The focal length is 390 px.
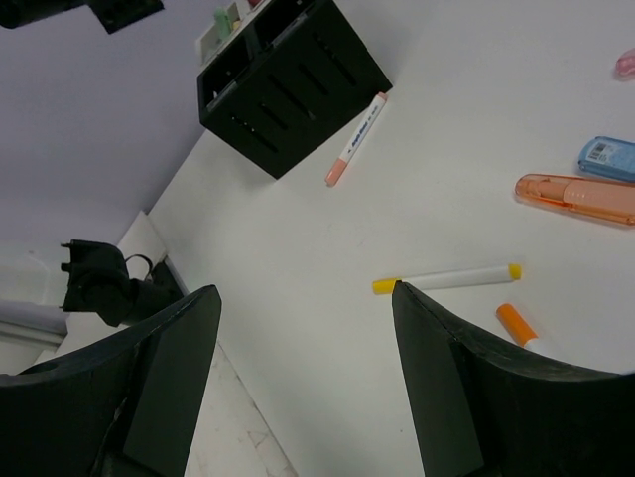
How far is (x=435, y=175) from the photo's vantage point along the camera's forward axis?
0.370m

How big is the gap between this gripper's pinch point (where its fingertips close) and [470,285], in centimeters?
19.9

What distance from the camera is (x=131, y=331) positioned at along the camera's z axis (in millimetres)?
99

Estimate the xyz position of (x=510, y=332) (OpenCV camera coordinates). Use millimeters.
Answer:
(133, 63, 270)

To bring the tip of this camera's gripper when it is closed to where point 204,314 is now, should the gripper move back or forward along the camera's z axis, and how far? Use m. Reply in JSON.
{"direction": "back", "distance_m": 0.020}

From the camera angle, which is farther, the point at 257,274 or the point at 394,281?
the point at 257,274

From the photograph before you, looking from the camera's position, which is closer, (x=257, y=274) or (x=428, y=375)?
(x=428, y=375)

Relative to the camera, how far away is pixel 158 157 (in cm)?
74.1

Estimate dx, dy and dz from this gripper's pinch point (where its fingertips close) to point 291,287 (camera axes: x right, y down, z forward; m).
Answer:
(-0.026, 0.031, 0.280)

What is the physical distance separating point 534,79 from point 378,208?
17.9 cm

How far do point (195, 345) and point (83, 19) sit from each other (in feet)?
2.237

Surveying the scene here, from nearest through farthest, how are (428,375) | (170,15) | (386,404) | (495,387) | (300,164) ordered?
1. (495,387)
2. (428,375)
3. (386,404)
4. (300,164)
5. (170,15)

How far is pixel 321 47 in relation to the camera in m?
0.403

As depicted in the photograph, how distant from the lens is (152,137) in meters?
0.720

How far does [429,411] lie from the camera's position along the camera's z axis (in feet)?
0.338

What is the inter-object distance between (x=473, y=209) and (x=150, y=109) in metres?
0.606

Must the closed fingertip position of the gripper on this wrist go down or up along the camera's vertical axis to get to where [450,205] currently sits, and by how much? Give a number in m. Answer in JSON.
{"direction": "up", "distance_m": 0.051}

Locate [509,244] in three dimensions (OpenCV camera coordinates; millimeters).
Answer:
(146, 3, 299)

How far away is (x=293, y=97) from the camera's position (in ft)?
1.442

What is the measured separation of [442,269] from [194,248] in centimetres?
39.3

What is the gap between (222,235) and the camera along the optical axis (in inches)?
21.95

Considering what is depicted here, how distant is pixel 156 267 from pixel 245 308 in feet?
0.809

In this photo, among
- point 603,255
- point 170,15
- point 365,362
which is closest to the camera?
point 603,255

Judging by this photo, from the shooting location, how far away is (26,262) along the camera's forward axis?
41.0cm

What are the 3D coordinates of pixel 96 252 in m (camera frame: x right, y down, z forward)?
(-0.271, 0.014, 0.473)

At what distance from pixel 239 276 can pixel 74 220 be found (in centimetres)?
41.6

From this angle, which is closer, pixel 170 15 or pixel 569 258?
pixel 569 258
